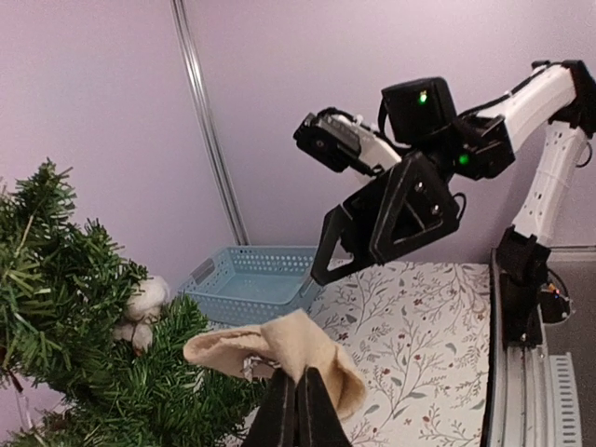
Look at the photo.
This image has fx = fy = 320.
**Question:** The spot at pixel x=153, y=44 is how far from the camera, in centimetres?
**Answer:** 71.1

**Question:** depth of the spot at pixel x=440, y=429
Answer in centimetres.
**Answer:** 31.9

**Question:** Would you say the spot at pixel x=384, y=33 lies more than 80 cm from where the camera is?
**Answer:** No.

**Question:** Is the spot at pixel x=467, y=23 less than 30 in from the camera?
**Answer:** Yes.

